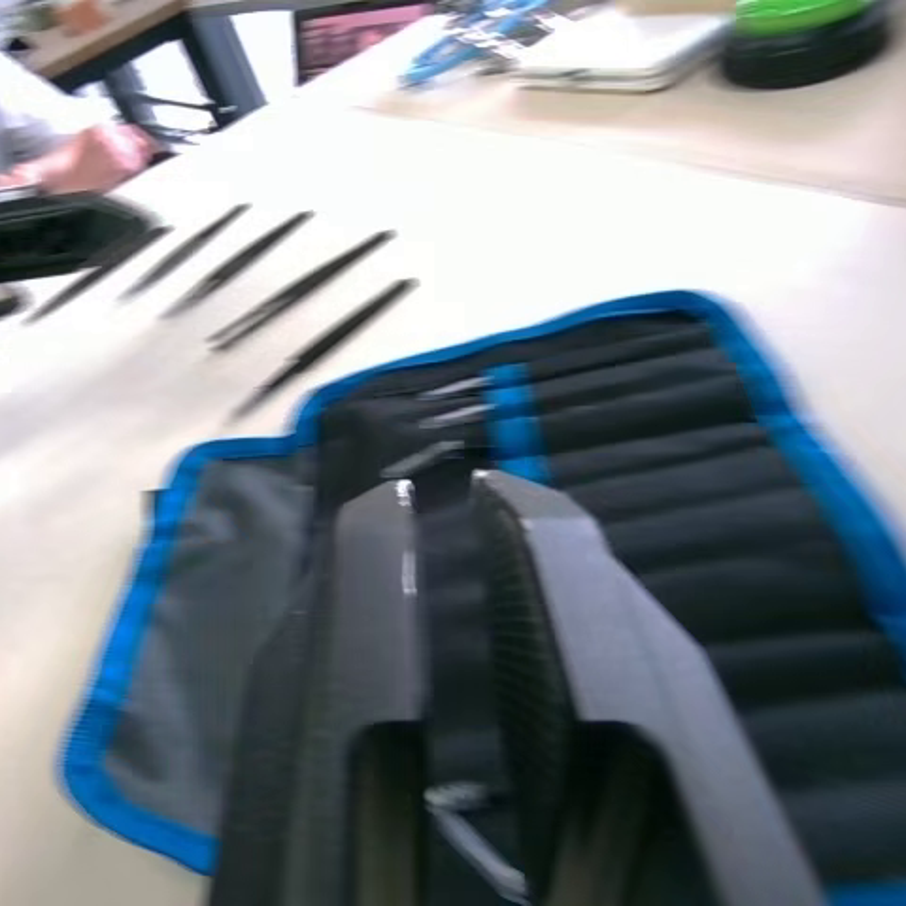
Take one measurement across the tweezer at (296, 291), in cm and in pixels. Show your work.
True span ~ 11.6 cm
Edge pixels: (213, 346), (390, 230)
Span in the image = sqrt((390 - 213)**2 + (346 - 230)**2) = 212 px
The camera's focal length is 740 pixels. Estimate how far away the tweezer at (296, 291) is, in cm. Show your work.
Distance = focal length * true span / span in the image = 740 * 11.6 / 212 = 40.5 cm
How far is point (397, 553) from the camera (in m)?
0.07
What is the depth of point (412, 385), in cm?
28.9
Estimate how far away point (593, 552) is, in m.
0.07
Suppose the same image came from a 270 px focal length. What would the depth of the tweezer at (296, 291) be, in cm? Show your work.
Distance = focal length * true span / span in the image = 270 * 11.6 / 212 = 14.8 cm
